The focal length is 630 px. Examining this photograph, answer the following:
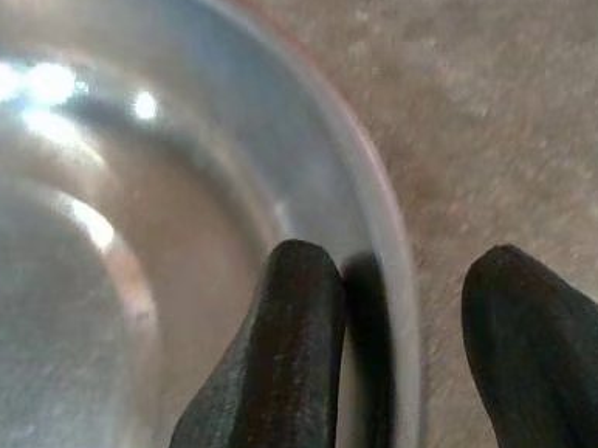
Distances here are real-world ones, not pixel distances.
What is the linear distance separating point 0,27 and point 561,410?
0.493ft

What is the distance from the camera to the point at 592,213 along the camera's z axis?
135 millimetres

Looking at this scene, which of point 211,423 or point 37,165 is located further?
point 37,165

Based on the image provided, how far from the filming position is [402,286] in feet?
0.31

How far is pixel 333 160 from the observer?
120 mm

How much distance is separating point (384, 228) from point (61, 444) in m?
0.07

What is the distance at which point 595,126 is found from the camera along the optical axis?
0.15 m

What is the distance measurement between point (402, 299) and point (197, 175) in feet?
0.22

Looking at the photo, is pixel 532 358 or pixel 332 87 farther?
pixel 332 87

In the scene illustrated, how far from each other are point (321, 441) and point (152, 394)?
2.61 inches

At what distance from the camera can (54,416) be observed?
118mm

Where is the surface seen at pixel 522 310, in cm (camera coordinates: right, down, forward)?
(2.8, 1.1, 7.8)

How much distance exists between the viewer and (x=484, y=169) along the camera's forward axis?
142 millimetres

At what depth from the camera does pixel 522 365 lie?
0.07 m

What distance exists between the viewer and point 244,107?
138mm

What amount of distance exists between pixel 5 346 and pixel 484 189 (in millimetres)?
104

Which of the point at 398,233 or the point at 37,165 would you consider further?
the point at 37,165

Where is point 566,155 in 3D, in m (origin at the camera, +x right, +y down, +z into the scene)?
(0.063, -0.016, 0.144)

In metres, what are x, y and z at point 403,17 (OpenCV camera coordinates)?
(0.029, -0.058, 0.173)

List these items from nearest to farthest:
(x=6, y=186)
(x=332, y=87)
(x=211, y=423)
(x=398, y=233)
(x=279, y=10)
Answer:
1. (x=211, y=423)
2. (x=398, y=233)
3. (x=332, y=87)
4. (x=6, y=186)
5. (x=279, y=10)

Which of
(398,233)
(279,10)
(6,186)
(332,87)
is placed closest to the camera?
(398,233)

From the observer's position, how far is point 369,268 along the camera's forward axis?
0.10m
